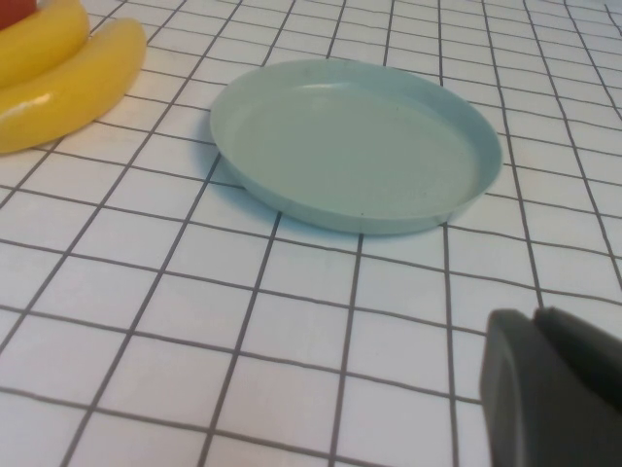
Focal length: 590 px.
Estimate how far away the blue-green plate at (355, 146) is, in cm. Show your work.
Actual size ≈ 18.7 cm
Edges: (209, 118), (497, 176)
Size in pixels = √((497 - 209)² + (176 - 118)²) = 294 px
Distance from the camera = focal length × actual size / size in pixels = 590 × 18.7 / 294 = 37.5 cm
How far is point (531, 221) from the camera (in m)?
0.372
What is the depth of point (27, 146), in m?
0.365
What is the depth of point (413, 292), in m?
0.316
